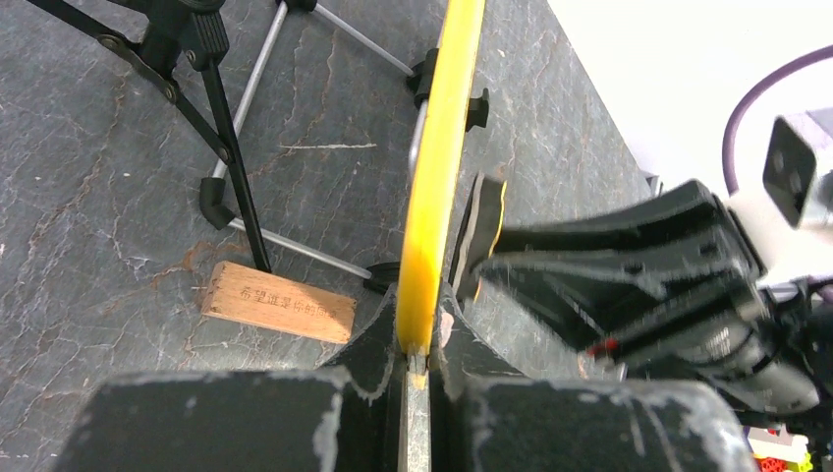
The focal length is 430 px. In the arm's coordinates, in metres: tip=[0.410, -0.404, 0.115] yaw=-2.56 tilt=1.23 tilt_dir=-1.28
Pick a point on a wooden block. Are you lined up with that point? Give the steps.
Wooden block: pixel (278, 301)
Going straight down, the gripper lands at: (306, 307)
Error right in the picture ~ -0.015 m
Error up in the picture ~ 0.003 m
Picture right, in the arm's axes = (cos(yaw), sin(yaw)) = (cos(-2.56), sin(-2.56)) = (-0.836, -0.549)
Picture up, in the arm's axes = (-sin(yaw), cos(yaw)) = (0.549, -0.836)
Move = error right * picture right + error up * picture up = -0.015 * (-0.836, -0.549) + 0.003 * (0.549, -0.836) = (0.014, 0.006) m
New position = tip + move = (0.410, -0.404) + (0.014, 0.006) = (0.424, -0.398) m
Distance to move = sqrt(0.014**2 + 0.006**2) = 0.015 m
Lined up (within 0.02 m)? 0.015 < 0.02, so yes
